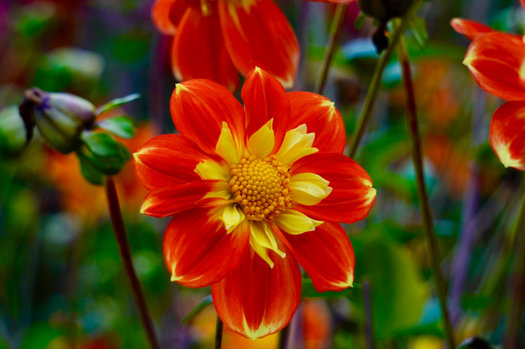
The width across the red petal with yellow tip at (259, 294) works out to 0.036 metres.
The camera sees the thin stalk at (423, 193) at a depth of 0.287 metres.
